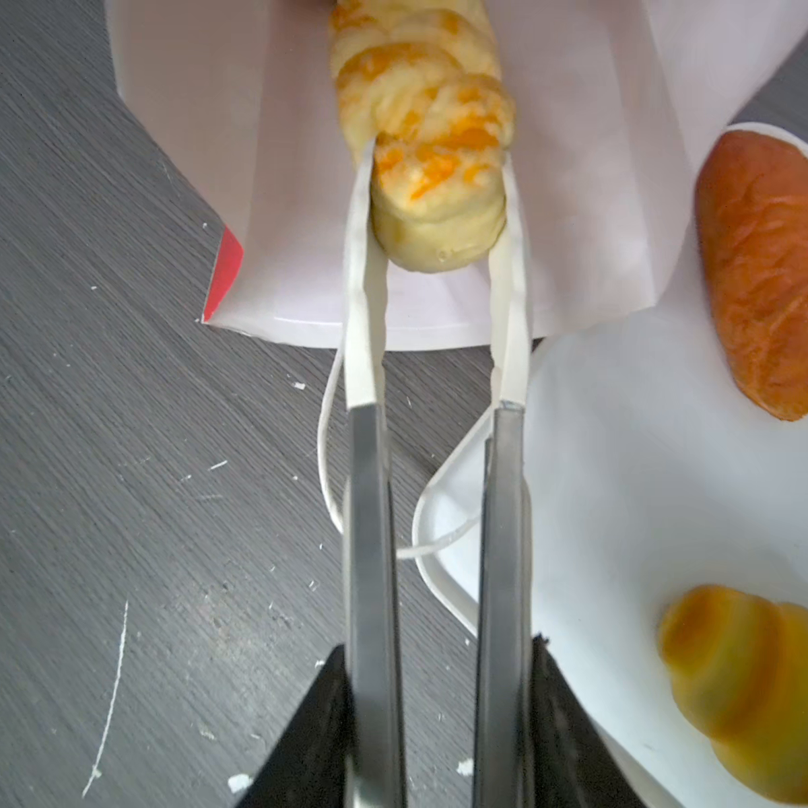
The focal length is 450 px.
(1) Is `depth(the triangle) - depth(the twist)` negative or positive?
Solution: positive
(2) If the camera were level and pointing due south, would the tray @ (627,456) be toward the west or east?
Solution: west
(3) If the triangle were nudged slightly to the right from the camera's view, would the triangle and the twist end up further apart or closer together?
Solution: further apart
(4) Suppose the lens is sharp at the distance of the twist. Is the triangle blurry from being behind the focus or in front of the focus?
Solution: behind the focus
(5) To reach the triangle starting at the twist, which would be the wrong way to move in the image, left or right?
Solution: left
